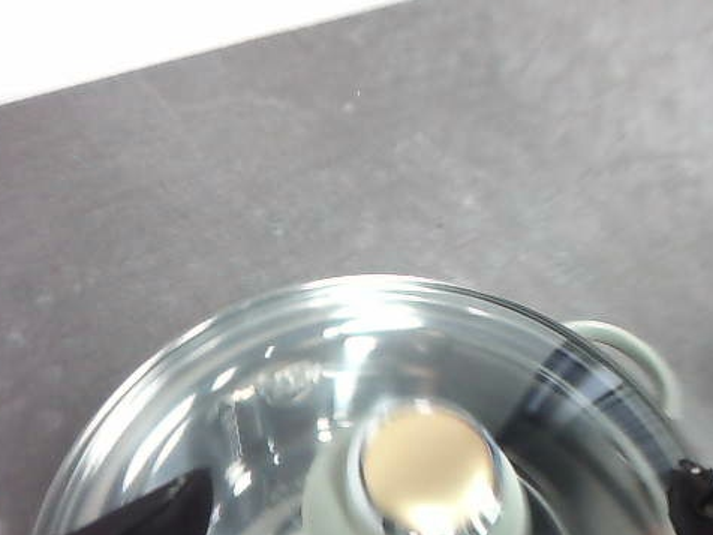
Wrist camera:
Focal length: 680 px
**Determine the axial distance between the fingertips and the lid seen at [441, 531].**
Approx. 4.5 cm

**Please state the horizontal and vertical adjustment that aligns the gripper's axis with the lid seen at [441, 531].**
Left 0.1 cm, down 4.2 cm

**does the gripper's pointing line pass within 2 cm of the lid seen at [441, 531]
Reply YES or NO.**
NO

